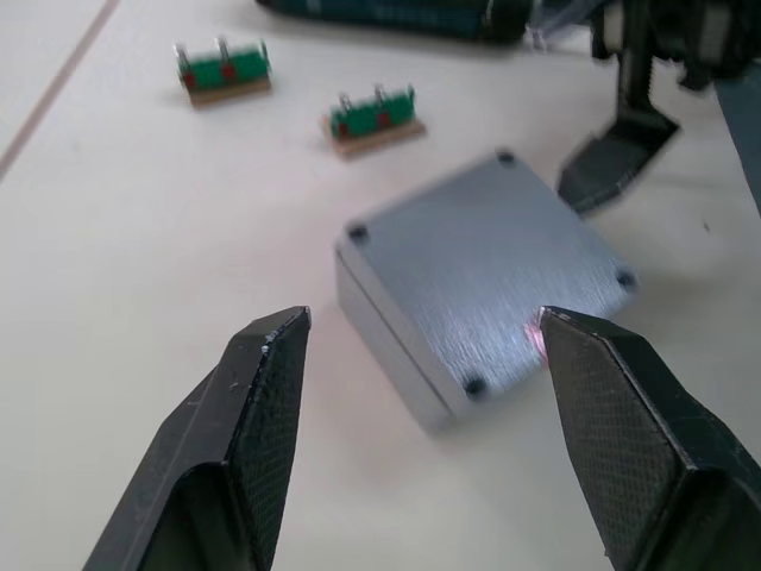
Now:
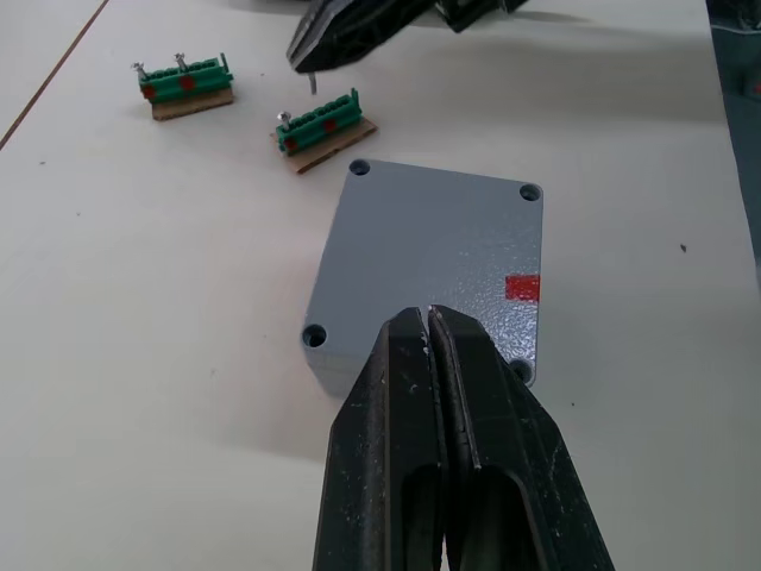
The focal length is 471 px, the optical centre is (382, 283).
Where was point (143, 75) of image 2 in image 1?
[183, 61]
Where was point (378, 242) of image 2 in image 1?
[479, 214]
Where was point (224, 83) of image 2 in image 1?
[263, 75]
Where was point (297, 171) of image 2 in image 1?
[346, 159]
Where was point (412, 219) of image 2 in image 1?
[506, 194]
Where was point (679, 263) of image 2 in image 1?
[703, 248]
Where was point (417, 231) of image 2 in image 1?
[514, 205]
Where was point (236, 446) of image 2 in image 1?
[320, 426]
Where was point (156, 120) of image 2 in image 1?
[194, 108]
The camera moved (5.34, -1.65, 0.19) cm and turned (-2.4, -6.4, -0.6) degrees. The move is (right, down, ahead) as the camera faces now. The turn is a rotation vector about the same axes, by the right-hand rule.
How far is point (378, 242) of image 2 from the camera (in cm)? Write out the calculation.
Match in image 1: (479, 214)
Lens distortion: small
Corrected for the turn = (479, 214) rotated by (2.4, 6.4, 0.6) degrees = (537, 193)
Disparity in x = 537 - 378 = 159 px
Pixels from centre = 537 - 382 = 155 px
Depth = (focal length · move right - pixels from centre · move ahead) / disparity = (471 · 5.34 - 155 · 0.19) / 159 = (2515.14 - 29.45) / 159 = 2485.69 / 159 = 15.6 cm
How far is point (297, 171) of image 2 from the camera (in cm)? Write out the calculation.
Match in image 1: (346, 159)
Lens distortion: small
Corrected for the turn = (346, 159) rotated by (2.4, 6.4, 0.6) degrees = (400, 138)
Disparity in x = 400 - 297 = 103 px
Pixels from centre = 400 - 382 = 18 px
Depth = (focal length · move right - pixels from centre · move ahead) / disparity = (471 · 5.34 - 18 · 0.19) / 103 = (2515.14 - 3.42) / 103 = 2511.72 / 103 = 24.4 cm
